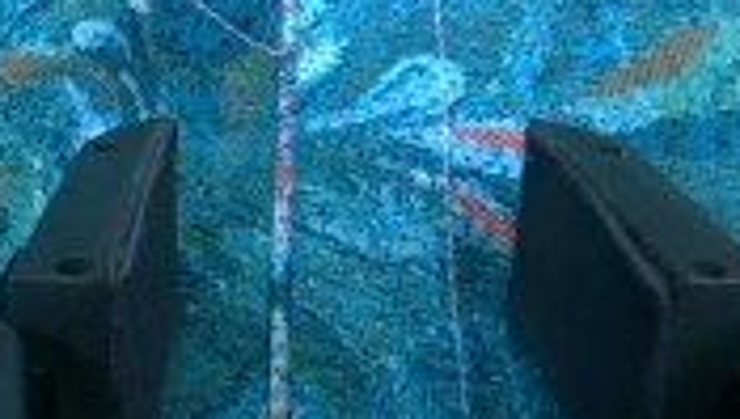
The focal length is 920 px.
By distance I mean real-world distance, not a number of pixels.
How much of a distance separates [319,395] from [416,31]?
1.66 inches

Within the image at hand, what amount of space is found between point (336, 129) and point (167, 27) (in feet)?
0.084

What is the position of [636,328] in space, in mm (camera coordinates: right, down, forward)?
(20, 9, 74)

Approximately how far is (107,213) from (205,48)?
1.31 inches

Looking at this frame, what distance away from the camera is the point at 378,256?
0.093m

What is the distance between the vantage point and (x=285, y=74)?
10.0 cm

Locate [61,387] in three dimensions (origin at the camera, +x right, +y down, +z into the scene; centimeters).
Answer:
(-2.4, 1.4, 7.0)

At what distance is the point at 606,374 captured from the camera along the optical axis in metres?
0.078

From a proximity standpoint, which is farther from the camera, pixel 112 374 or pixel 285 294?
pixel 285 294

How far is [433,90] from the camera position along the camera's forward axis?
10.0 centimetres

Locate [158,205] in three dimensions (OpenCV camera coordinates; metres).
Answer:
(-0.019, 0.000, 0.083)

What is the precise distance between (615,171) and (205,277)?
0.040 m

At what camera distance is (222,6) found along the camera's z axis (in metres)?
0.107

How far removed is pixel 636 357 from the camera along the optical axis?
0.243 feet

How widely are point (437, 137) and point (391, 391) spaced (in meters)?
0.027

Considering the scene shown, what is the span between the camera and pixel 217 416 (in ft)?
0.283

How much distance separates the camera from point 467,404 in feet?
0.289

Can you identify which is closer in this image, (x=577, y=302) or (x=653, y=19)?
(x=577, y=302)

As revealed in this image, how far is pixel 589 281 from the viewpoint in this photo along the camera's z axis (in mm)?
81

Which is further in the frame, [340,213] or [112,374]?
[340,213]
